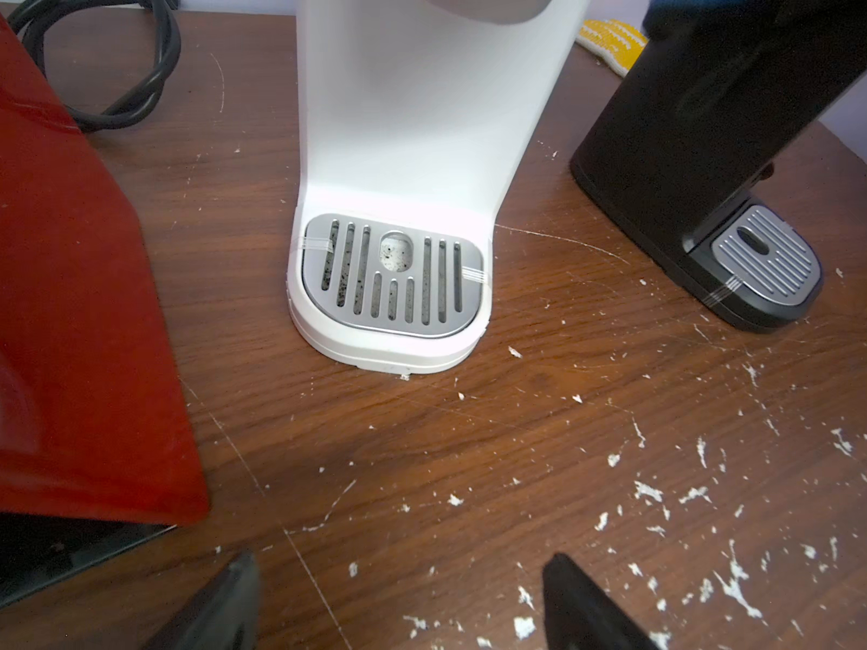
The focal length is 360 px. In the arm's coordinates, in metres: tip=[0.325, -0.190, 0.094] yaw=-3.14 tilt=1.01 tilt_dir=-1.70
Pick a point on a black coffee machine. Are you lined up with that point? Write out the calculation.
Black coffee machine: pixel (738, 71)
Spot straight below the gripper: (361, 554)
Gap right in the picture ≈ 0.202 m
Gap up in the picture ≈ 0.236 m
Picture right, in the arm's axes = (cos(yaw), sin(yaw)) = (cos(-3.14), sin(-3.14)) = (-1.000, -0.002)
Picture up, in the arm's axes = (-sin(yaw), cos(yaw)) = (0.002, -1.000)
Move = gap right × picture right + gap up × picture up = 0.202 × (-1.000, -0.002) + 0.236 × (0.002, -1.000) = (-0.202, -0.236) m
Goal = tip + move = (0.325, -0.190) + (-0.202, -0.236) = (0.123, -0.426) m
Length of the move = √((-0.202)² + (-0.236)²) = 0.311 m
Lined up (within 0.02 m)? 0.311 ≥ 0.02, so no
